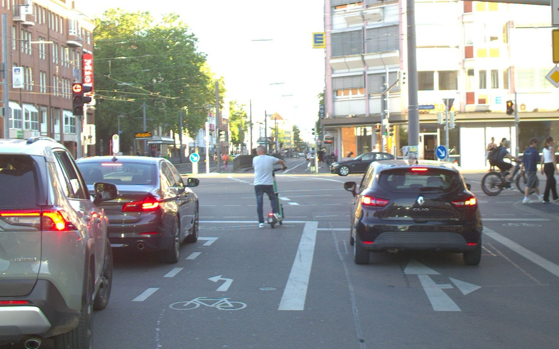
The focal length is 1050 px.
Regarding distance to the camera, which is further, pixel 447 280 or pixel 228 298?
pixel 447 280

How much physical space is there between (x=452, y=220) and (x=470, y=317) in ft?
12.4

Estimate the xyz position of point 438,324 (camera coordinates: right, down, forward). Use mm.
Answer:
(1477, 1385, 9769)

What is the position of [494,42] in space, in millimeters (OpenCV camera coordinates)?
(14106, -8589, 68727)

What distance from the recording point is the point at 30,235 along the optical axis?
676 cm

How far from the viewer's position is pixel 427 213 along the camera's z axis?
45.4 feet

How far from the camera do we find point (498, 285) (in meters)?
12.6

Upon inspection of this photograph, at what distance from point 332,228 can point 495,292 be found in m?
8.84

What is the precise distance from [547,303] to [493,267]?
3424mm

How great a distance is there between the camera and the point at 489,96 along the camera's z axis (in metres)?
68.8

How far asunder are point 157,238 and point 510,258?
5.58m

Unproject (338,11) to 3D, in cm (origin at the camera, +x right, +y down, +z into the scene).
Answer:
(410, -1131, 7332)

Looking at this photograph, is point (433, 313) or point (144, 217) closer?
point (433, 313)

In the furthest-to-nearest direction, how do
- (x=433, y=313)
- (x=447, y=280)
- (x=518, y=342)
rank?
(x=447, y=280), (x=433, y=313), (x=518, y=342)

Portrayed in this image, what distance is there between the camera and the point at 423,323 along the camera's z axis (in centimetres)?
977

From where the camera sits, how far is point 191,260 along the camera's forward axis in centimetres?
1529

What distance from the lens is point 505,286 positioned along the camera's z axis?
12.5m

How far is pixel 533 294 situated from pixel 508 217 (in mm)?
12570

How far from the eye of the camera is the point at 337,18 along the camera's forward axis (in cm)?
7322

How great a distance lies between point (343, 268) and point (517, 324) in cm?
482

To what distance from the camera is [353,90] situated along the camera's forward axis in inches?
2872

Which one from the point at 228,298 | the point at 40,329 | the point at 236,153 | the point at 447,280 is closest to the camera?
the point at 40,329
